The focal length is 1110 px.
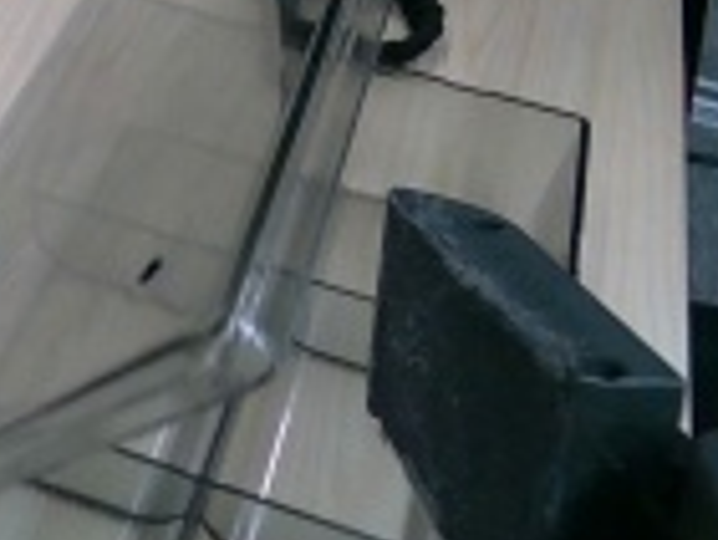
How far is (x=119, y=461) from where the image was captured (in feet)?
0.808

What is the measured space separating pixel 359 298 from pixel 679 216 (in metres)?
0.106

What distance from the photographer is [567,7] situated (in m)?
0.405

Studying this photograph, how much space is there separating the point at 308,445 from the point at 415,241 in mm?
169

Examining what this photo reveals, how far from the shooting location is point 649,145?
36.4cm

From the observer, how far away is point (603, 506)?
3.18 inches

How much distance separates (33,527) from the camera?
0.759 feet

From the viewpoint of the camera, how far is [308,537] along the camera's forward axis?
0.247m

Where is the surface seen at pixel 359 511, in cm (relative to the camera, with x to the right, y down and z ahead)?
(-0.1, 5.3, 25.4)

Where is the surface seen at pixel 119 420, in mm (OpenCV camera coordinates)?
(-28, 18, 129)

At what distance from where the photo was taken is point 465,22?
15.23 inches

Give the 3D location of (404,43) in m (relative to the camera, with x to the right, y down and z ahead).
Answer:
(0.013, -0.071, 0.357)

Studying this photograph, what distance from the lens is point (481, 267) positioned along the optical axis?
0.093 meters

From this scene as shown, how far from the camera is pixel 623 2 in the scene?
0.413 metres
